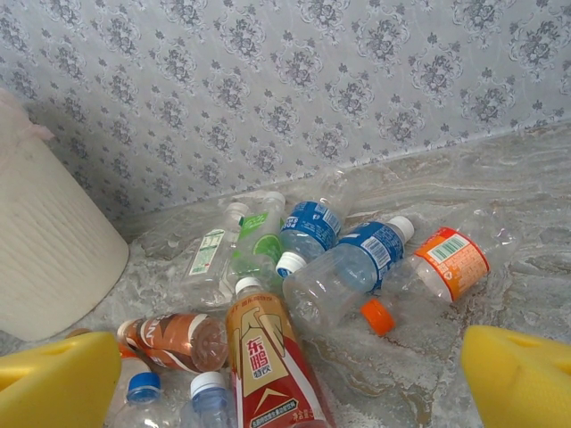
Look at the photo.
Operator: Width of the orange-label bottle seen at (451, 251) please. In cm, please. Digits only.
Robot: 5
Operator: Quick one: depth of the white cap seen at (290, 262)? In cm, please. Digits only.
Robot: 39
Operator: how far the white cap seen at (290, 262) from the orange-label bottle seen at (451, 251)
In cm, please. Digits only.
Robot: 16
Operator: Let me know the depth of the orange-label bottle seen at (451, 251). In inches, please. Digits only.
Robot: 12
